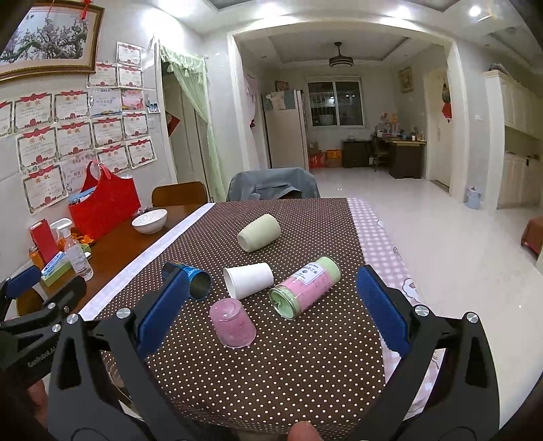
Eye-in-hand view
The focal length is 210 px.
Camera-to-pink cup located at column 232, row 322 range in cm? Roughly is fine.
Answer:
around 28 centimeters
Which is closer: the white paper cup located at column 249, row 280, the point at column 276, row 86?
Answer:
the white paper cup located at column 249, row 280
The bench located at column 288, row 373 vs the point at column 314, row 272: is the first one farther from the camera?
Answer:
nope
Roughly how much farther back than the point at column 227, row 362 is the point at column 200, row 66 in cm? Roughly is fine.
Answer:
around 169 centimeters
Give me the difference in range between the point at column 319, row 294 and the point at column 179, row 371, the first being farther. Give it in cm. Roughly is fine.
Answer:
around 10 centimeters
